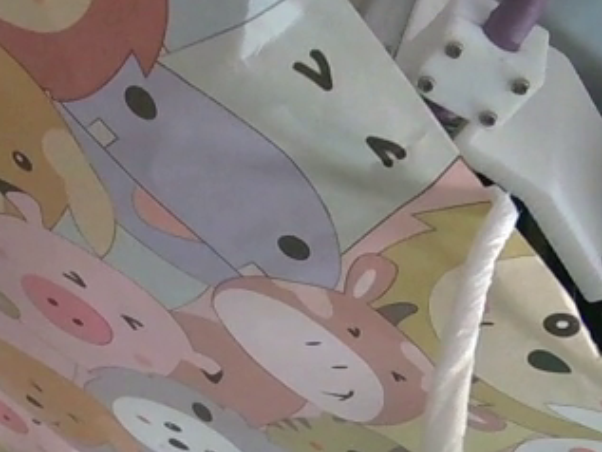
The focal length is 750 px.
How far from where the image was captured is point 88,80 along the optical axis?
130 millimetres

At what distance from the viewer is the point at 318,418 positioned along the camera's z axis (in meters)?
0.183

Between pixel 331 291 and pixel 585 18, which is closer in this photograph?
pixel 331 291

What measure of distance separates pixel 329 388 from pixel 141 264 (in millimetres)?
51

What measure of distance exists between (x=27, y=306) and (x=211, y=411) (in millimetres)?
60

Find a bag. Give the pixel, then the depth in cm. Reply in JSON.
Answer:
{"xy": [150, 251], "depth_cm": 15.7}

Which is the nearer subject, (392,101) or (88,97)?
(392,101)

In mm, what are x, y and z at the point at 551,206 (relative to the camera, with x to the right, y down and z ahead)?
(52, -4, 165)

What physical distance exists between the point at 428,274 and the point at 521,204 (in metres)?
0.055

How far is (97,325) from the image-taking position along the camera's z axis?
0.628ft

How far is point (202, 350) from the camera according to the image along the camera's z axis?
17.9 cm

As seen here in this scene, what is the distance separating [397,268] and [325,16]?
4.8 cm

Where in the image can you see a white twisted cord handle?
[449, 399]

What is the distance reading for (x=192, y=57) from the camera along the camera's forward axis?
11.6 cm

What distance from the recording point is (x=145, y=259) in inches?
6.30

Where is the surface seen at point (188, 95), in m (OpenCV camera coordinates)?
(-0.018, -0.021, 0.122)

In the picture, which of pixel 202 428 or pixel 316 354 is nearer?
pixel 316 354

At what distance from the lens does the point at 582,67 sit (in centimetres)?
22.3

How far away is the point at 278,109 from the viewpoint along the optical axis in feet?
0.380
